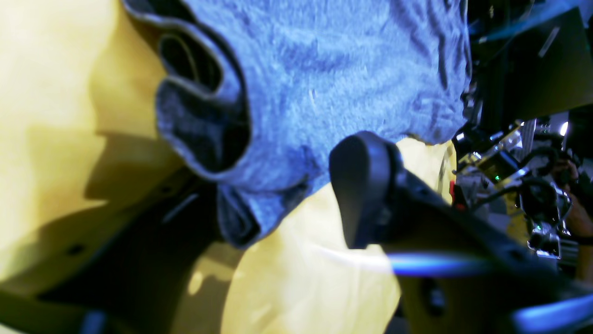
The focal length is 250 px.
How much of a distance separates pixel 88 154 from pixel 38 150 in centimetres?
1.2

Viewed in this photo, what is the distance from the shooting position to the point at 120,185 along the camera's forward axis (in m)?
0.091

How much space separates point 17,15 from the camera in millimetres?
67

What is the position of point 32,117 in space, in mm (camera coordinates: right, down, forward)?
(-79, -15, 72)

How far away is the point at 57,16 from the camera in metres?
0.074

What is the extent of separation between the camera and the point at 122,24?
8.7 cm

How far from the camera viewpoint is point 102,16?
0.082m

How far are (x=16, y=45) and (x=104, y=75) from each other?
0.069 ft

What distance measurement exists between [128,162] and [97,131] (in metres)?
0.014

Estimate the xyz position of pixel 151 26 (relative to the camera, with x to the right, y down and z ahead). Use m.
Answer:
(-0.053, -0.050, 0.088)

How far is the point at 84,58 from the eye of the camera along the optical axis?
80 mm

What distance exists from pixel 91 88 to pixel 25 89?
0.016m

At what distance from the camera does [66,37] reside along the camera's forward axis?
76 mm

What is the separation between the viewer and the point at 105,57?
8.4cm

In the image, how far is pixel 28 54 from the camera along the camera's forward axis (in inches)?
2.75

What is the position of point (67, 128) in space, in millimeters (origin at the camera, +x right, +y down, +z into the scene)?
(-75, -13, 79)
